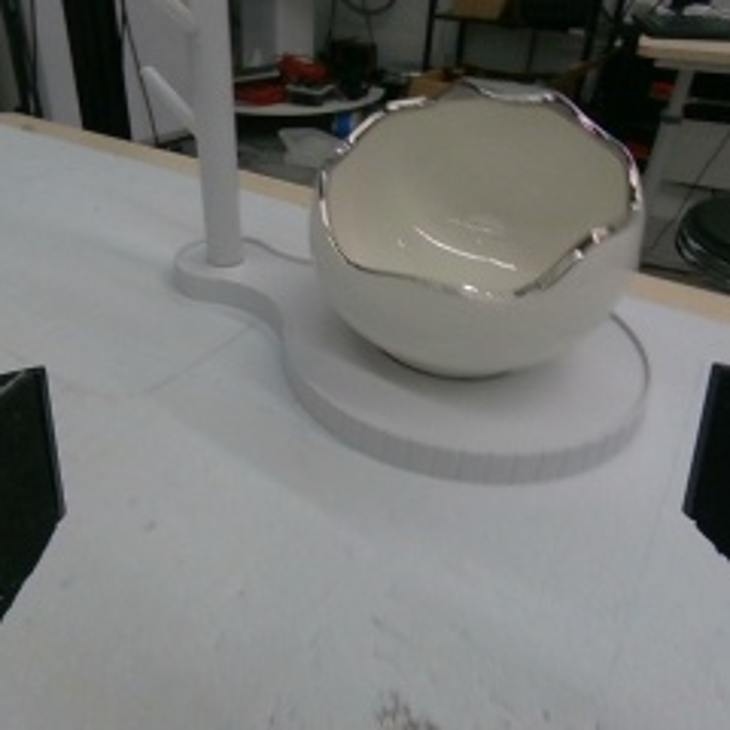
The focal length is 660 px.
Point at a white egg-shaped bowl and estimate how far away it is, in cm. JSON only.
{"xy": [479, 229], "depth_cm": 32.0}
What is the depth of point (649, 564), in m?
0.220
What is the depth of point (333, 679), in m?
0.186
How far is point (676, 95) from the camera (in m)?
1.490
